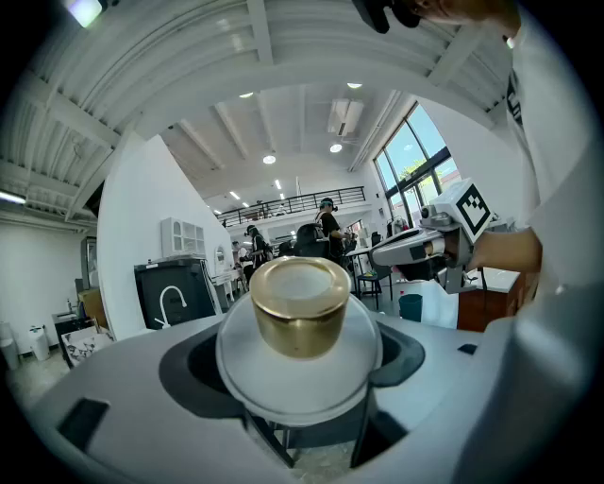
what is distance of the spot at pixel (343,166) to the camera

The camera is 6152 mm from the spot at pixel (343,166).

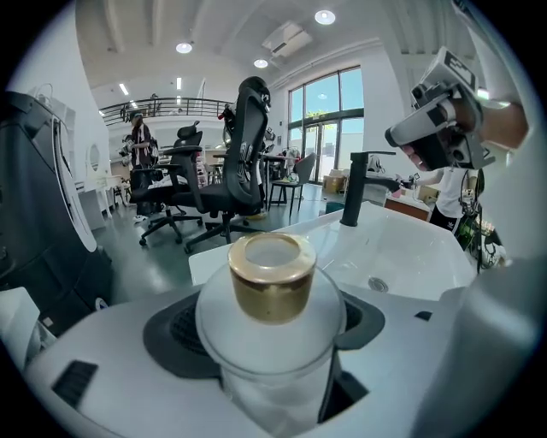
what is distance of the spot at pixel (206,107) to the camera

The camera is 3707 mm from the spot at pixel (206,107).

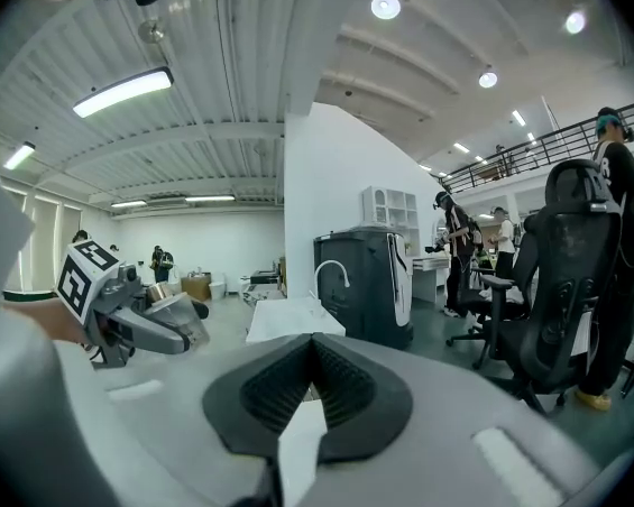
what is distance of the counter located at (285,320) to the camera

The camera is 949 mm from the counter located at (285,320).

